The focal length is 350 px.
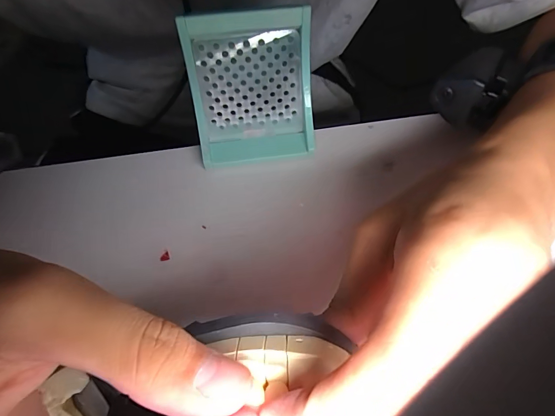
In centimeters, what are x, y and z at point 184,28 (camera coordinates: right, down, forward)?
(-5.2, -10.0, 19.8)

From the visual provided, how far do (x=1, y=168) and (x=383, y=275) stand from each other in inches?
8.48

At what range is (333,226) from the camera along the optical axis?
23.1 centimetres

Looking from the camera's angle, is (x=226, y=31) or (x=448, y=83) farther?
(x=448, y=83)

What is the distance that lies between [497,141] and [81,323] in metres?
0.179

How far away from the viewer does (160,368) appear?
92 mm

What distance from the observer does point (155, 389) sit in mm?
91

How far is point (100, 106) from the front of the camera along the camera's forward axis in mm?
476

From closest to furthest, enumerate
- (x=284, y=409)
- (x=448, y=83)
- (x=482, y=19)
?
1. (x=284, y=409)
2. (x=448, y=83)
3. (x=482, y=19)

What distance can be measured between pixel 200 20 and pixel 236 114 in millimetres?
58

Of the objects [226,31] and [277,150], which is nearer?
[226,31]

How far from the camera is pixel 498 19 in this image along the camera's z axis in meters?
0.304

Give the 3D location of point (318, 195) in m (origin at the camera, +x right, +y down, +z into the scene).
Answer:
(0.028, -0.008, 0.238)

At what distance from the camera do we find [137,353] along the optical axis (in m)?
0.092

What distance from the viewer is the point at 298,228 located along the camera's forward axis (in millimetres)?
237

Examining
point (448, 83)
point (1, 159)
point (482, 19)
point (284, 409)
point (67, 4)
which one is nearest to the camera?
point (284, 409)

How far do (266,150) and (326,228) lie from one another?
2.68 inches

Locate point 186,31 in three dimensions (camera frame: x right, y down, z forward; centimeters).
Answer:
(-5.1, -9.9, 20.0)

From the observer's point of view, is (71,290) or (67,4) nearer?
(71,290)

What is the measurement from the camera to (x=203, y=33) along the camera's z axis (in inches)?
8.03

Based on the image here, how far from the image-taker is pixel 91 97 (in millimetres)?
487

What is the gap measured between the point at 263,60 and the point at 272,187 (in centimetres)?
8.1

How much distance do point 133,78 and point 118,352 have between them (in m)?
0.433
